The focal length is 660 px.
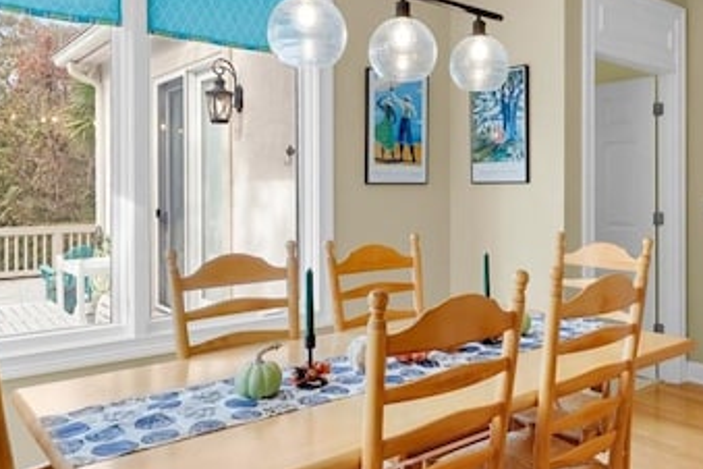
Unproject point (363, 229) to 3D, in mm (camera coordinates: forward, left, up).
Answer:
(3693, -85, 36)

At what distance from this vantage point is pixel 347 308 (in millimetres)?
3647

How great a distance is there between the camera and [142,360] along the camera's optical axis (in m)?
3.15

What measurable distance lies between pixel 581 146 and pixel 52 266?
2.59 meters

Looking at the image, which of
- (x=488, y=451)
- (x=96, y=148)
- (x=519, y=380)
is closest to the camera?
(x=488, y=451)

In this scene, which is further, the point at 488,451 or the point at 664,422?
the point at 664,422

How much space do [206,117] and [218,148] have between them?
0.19 metres

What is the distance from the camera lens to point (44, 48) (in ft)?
9.82

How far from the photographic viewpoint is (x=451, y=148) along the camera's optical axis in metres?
3.97

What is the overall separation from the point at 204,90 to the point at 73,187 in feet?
3.13

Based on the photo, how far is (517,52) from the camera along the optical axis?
11.6 feet

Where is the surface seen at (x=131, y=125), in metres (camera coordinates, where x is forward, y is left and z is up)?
(3.01, 0.94, 0.49)

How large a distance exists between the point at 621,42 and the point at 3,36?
3052 mm

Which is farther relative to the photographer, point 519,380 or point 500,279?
point 500,279

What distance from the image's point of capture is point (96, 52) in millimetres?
3080

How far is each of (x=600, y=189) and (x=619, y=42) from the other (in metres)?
1.22

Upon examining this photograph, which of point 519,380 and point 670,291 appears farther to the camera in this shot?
point 670,291

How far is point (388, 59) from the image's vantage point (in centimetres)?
194

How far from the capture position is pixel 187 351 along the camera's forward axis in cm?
221

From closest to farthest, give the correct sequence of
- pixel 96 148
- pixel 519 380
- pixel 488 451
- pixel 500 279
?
pixel 488 451
pixel 519 380
pixel 96 148
pixel 500 279

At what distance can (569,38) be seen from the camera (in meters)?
3.27

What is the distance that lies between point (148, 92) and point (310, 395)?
6.02ft

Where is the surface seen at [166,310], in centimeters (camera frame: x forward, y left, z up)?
(345, 88, -36)
